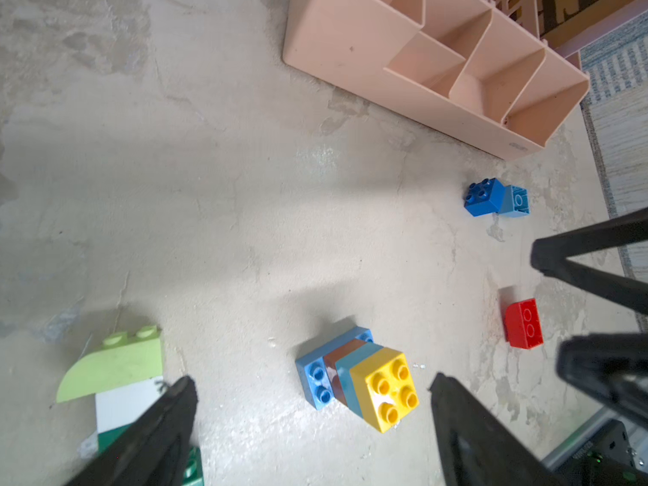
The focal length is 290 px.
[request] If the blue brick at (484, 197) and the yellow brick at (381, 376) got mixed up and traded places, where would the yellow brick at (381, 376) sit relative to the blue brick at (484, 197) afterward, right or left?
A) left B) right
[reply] B) right
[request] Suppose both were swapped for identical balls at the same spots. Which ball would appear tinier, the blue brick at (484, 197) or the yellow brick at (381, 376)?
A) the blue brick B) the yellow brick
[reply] A) the blue brick
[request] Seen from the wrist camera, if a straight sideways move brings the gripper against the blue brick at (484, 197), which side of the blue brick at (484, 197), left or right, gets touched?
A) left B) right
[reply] A) left
